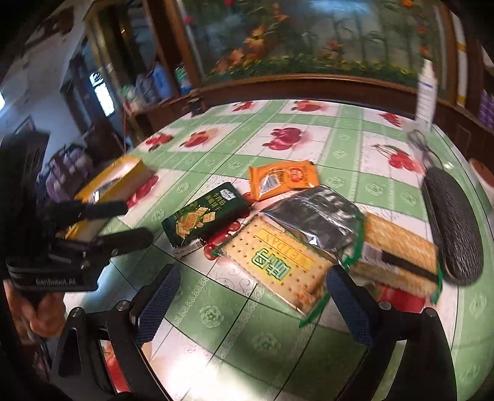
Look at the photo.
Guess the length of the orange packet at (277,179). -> 8.2cm.
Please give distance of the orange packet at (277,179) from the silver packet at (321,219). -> 8.0cm.
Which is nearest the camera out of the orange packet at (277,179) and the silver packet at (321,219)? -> The silver packet.
